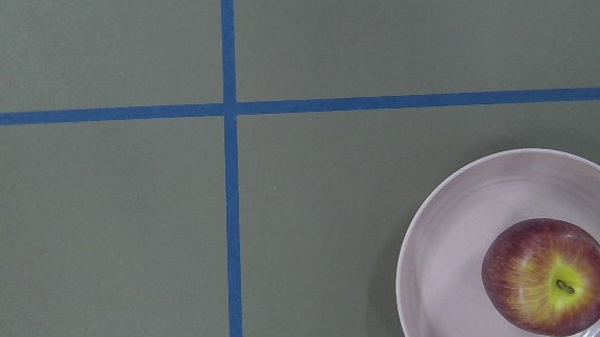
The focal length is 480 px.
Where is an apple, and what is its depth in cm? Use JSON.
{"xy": [548, 273], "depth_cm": 30.4}
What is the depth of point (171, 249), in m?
0.38
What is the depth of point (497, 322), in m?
0.37
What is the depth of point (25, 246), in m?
0.38
